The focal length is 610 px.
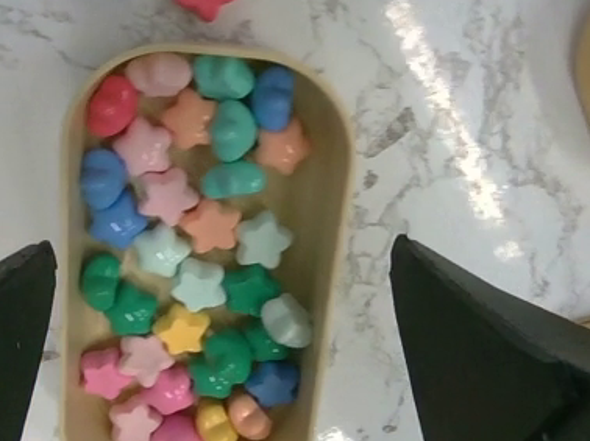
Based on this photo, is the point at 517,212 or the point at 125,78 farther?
the point at 517,212

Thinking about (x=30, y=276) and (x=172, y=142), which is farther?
(x=172, y=142)

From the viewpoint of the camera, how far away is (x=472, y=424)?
4.20 inches

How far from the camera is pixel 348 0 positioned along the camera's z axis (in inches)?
9.36

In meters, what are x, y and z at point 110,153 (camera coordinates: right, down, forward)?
(-0.071, -0.026, 0.227)

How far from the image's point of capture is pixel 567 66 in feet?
0.851

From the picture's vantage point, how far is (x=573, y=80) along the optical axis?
260 millimetres

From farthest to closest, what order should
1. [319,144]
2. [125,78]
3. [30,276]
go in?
1. [319,144]
2. [125,78]
3. [30,276]

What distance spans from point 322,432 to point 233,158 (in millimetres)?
153

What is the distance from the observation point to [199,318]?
25.8 centimetres

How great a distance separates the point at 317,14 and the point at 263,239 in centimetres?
9.2

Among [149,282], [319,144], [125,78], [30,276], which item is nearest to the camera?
[30,276]

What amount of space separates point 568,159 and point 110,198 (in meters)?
0.194

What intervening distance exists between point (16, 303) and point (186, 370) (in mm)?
164

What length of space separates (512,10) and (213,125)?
0.128 metres

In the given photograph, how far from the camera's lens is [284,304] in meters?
0.251

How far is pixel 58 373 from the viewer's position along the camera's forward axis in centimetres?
27.9

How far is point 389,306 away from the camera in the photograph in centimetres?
28.9

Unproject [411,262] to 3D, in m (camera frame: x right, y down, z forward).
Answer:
(0.025, 0.009, 0.137)

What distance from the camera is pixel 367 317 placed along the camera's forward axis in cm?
28.9

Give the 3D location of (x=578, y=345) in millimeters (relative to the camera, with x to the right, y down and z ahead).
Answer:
(39, 17, 90)

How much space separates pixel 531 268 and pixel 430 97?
0.095 metres

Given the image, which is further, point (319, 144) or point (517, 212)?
point (517, 212)
